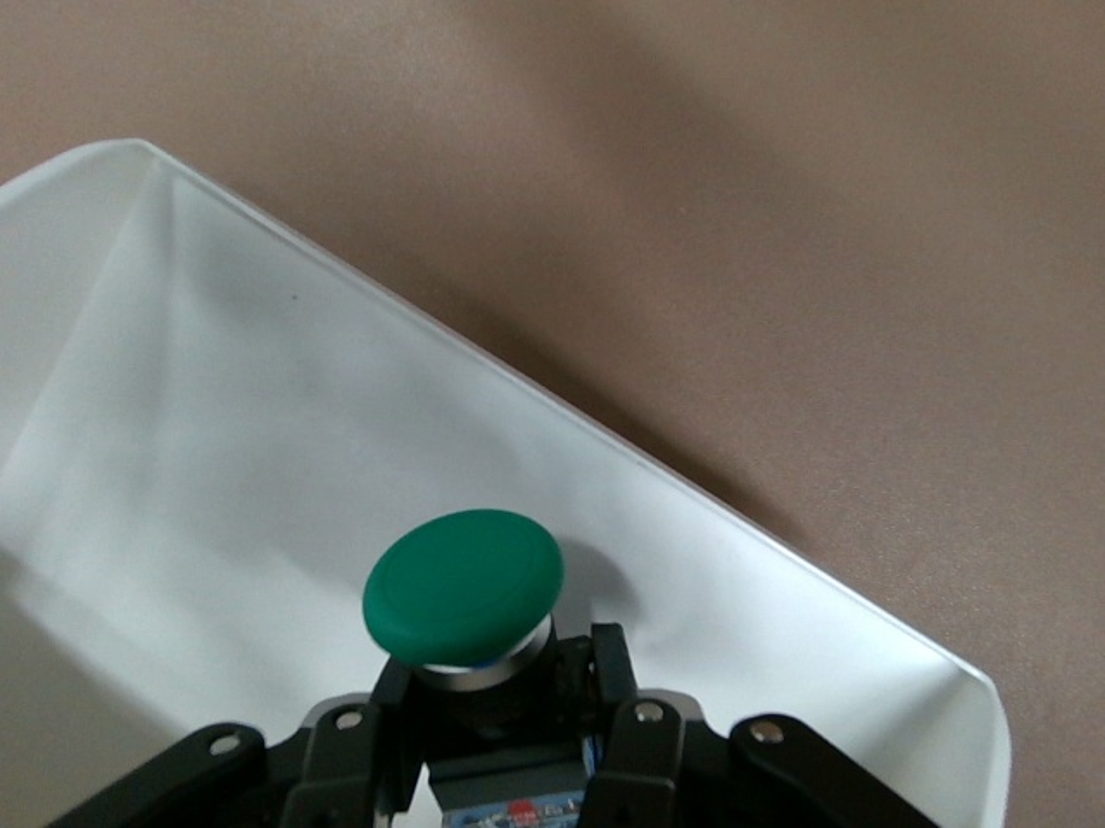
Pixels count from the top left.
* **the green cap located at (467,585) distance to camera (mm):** 126
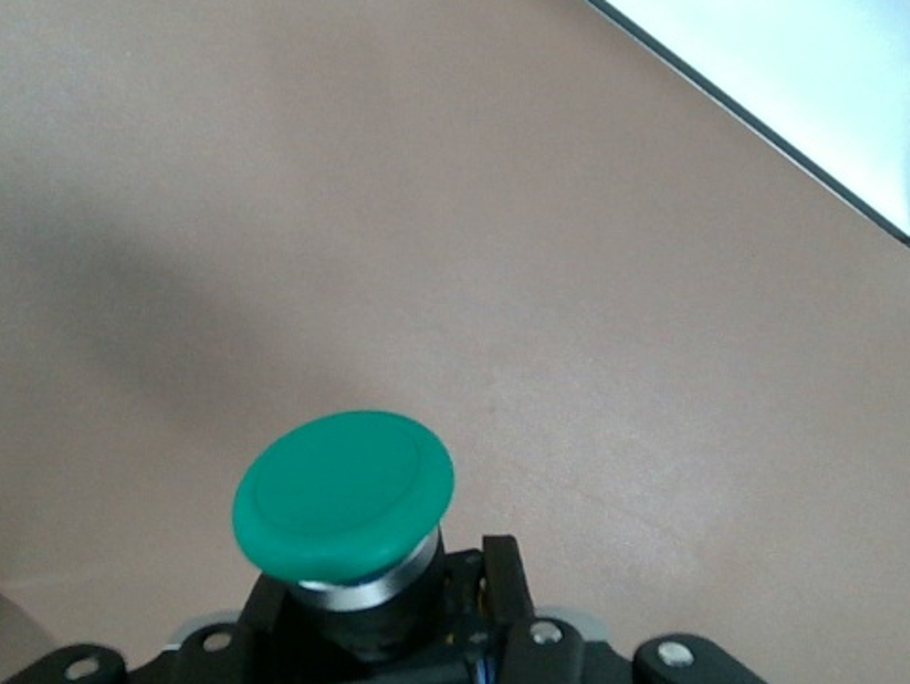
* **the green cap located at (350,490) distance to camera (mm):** 125
